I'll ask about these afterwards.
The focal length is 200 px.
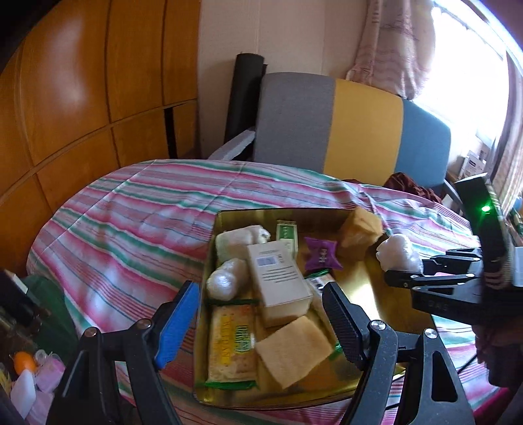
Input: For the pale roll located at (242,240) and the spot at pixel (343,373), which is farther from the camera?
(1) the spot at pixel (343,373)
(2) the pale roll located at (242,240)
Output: 2
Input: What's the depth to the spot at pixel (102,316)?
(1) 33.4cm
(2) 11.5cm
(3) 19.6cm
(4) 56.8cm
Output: 3
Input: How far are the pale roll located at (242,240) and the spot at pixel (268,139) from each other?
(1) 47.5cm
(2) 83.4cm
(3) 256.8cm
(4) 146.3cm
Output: 2
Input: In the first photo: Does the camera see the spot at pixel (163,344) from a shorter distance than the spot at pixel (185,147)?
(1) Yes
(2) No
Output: 1
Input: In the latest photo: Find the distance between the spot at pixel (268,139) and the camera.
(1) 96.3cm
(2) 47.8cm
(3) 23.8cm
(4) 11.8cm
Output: 1
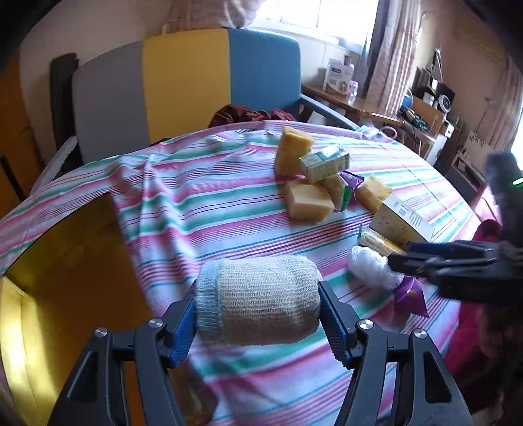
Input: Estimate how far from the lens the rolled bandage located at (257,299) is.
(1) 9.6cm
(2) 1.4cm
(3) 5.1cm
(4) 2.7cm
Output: 1
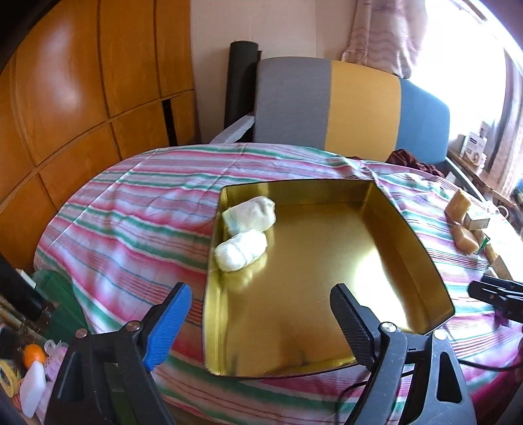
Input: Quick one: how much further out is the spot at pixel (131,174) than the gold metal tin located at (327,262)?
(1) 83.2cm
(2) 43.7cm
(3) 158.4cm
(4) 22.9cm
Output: 4
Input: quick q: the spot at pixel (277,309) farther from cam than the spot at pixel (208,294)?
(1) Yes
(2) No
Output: 1
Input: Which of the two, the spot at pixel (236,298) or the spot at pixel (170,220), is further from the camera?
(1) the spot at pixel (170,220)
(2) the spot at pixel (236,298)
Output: 1
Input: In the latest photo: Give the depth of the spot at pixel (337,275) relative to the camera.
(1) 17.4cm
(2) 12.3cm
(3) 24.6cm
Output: 3
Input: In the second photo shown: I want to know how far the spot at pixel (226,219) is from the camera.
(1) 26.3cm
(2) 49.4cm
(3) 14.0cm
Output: 1
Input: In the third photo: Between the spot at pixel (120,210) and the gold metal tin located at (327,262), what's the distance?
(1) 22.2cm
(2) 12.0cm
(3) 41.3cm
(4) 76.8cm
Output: 3
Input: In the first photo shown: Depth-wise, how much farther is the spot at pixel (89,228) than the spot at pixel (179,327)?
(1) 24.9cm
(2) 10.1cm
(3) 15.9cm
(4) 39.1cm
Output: 1
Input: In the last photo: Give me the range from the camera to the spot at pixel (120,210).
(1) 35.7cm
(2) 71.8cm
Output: 1
